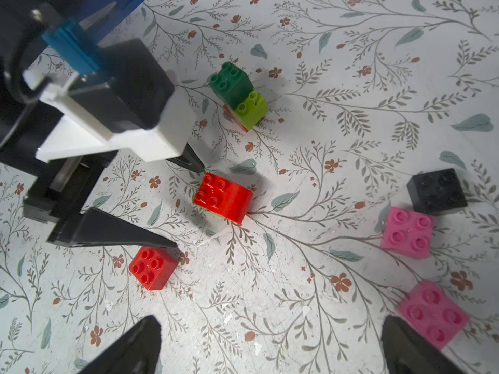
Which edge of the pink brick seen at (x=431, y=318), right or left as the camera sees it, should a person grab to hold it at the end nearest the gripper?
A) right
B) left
B
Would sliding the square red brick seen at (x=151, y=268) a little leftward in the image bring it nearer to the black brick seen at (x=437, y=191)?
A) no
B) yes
A
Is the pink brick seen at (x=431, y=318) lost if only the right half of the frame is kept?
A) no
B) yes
A
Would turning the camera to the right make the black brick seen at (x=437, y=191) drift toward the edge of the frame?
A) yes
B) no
B
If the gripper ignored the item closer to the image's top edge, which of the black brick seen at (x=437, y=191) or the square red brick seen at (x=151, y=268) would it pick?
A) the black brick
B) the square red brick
B
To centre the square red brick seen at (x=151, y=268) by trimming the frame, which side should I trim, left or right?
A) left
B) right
B
